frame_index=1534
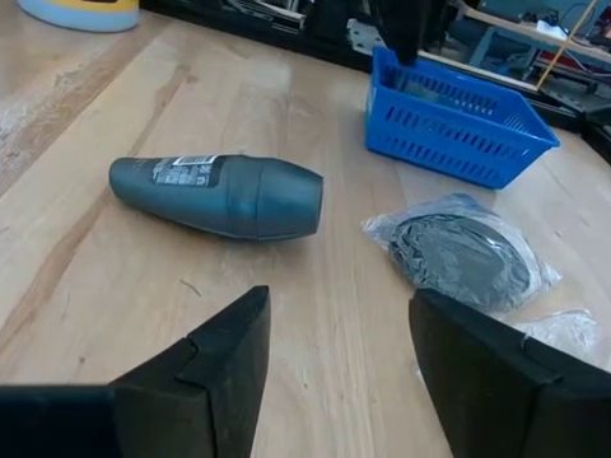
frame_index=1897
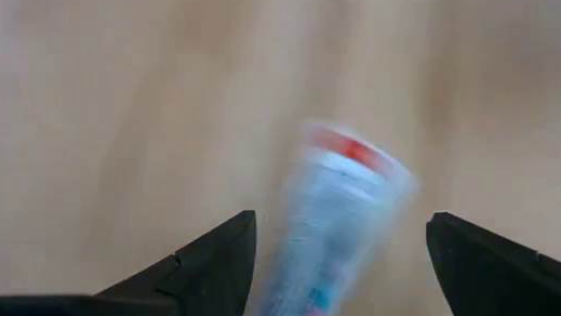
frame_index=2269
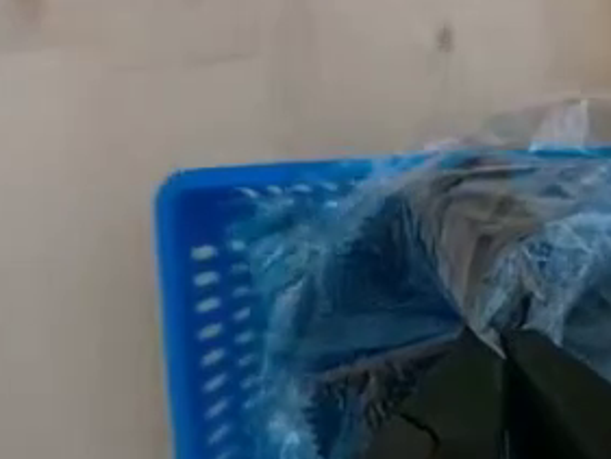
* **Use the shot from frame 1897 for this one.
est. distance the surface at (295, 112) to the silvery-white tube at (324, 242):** 0.049 m
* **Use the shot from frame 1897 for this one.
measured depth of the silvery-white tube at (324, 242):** 0.114 m
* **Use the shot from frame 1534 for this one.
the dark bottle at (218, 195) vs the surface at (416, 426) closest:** The surface at (416, 426)
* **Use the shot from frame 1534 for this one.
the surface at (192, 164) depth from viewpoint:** 0.203 m
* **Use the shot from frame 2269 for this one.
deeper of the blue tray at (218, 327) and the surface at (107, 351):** The surface at (107, 351)
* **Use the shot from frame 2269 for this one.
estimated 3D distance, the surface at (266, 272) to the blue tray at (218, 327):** 0.021 m
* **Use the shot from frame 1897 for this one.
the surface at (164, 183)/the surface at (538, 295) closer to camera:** The surface at (538, 295)
